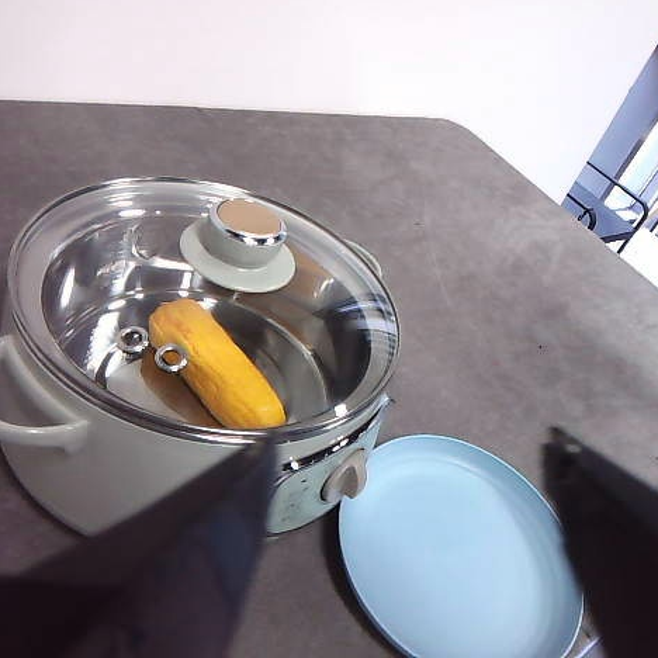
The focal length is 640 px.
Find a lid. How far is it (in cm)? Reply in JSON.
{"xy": [103, 249], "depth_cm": 44.0}
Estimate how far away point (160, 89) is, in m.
0.84
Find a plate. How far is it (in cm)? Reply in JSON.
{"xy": [460, 570], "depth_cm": 47.9}
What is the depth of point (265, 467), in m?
0.12
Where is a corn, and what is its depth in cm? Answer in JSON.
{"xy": [225, 380], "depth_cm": 42.7}
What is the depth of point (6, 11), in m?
0.66
